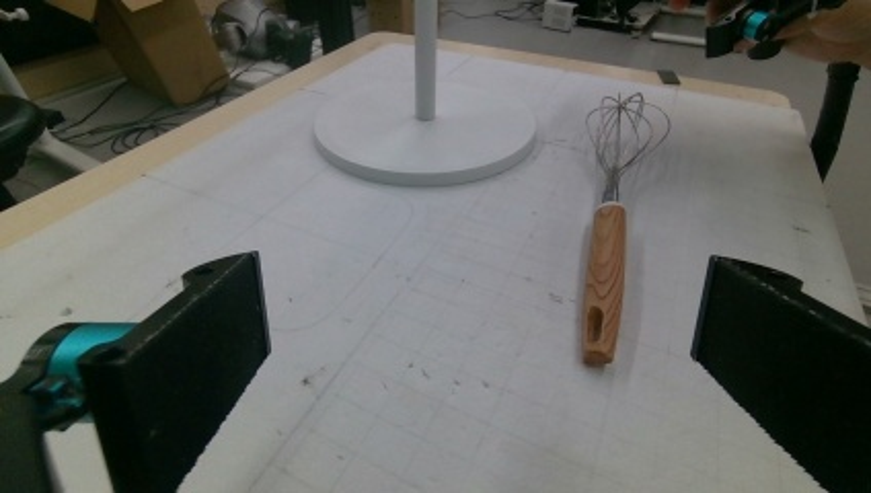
Query: Which lies at the greater depth: the wooden handle seen at (602, 288) or the whisk seen at (627, 124)?
Result: The whisk.
Query: Looking at this photo, what's the depth of the white stand seen at (448, 142)?
Result: Roughly 38.8 cm.
Query: Tell me the width of the wooden handle seen at (602, 288) in the real world.
Result: Roughly 2.0 cm.
